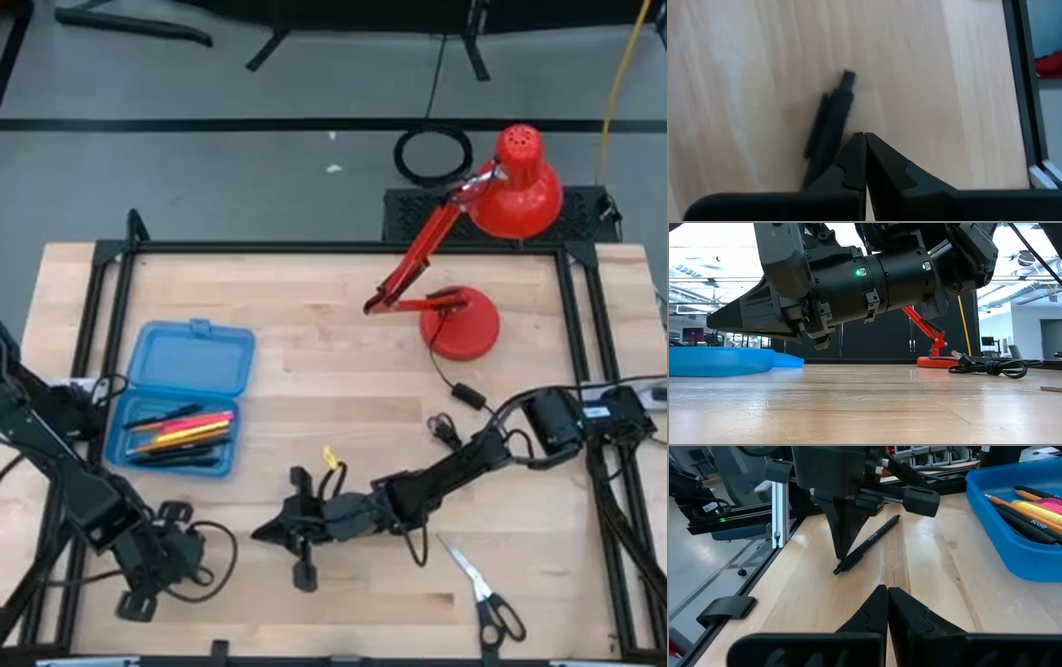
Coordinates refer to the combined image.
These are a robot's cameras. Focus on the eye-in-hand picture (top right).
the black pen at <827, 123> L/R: Left.
